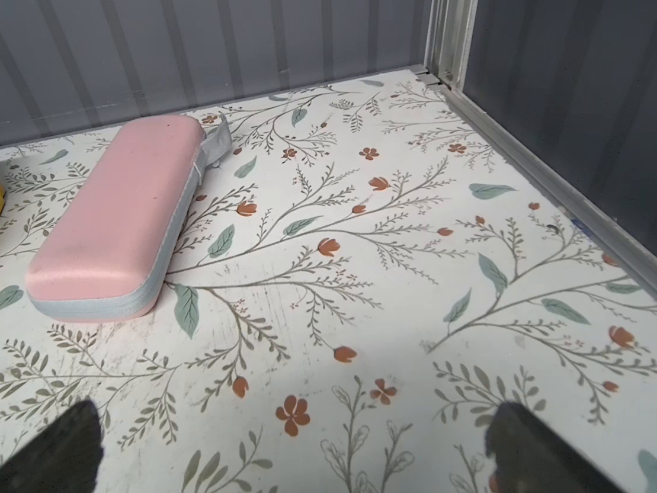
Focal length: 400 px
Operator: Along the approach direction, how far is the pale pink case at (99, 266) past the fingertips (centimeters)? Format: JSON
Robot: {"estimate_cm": 12.1}
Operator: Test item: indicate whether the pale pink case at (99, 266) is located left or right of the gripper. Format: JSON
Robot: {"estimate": "left"}
